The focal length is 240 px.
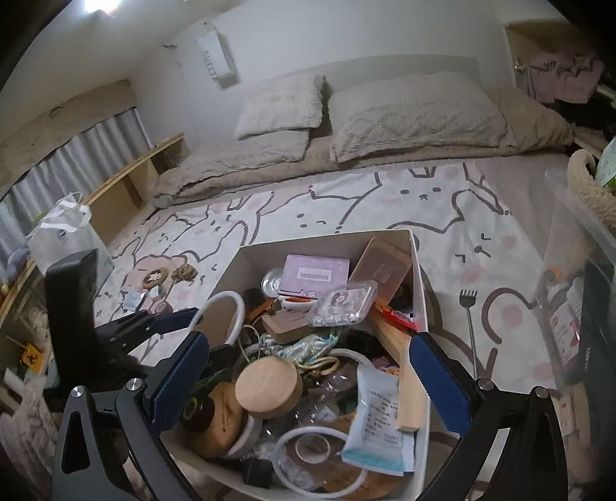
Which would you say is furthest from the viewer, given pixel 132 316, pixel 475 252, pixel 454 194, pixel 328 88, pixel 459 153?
pixel 328 88

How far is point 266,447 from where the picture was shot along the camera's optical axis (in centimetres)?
17.5

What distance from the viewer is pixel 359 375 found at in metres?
0.19

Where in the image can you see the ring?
(235,305)

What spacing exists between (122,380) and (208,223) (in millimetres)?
719

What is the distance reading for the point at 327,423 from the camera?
0.16 meters

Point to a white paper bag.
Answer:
[66, 239]

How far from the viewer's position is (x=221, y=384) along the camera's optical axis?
239mm

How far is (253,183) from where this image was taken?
0.87 m

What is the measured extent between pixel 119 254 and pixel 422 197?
1.15m

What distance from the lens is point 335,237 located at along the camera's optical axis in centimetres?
32.2

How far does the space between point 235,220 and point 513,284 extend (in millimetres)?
710

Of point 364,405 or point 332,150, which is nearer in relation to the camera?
point 364,405

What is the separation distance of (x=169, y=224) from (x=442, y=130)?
108.7 cm

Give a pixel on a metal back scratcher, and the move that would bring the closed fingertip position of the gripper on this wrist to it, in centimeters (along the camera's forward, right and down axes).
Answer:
(471, 320), offset (14.1, 22.3, 4.0)

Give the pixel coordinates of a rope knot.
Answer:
(185, 273)

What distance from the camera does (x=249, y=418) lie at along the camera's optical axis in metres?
0.19

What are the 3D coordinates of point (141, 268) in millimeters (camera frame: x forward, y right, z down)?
(676, -589, 11)

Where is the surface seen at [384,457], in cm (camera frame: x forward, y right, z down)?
(13.0, 5.6, 14.6)

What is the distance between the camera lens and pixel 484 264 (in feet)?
1.06

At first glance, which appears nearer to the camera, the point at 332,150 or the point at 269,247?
the point at 269,247

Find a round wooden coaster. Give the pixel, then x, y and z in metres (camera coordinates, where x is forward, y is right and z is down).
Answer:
(156, 278), at (0.603, -0.459, 0.038)
